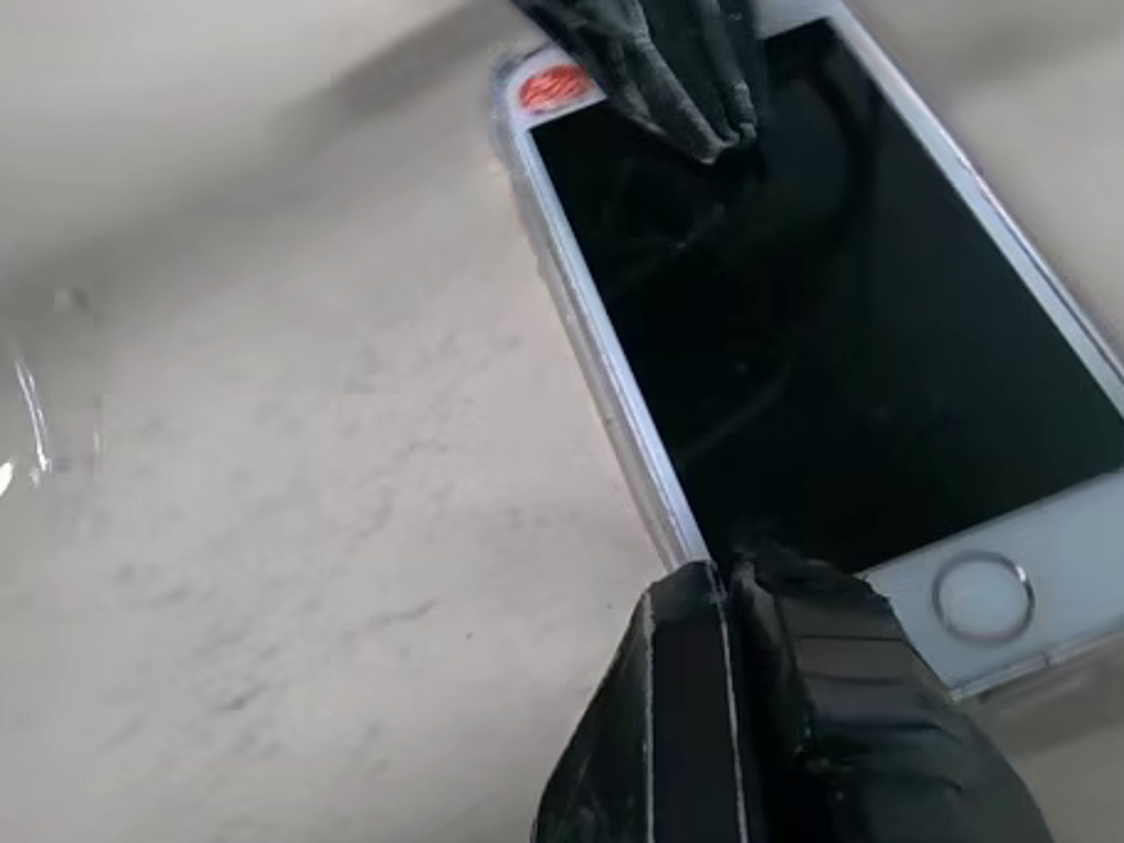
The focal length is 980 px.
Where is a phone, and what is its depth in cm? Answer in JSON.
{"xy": [928, 415], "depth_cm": 11.6}
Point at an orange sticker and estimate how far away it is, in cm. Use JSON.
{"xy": [555, 87], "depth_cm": 14.9}
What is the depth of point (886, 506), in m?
0.112
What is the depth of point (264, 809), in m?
0.115
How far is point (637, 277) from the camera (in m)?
0.133
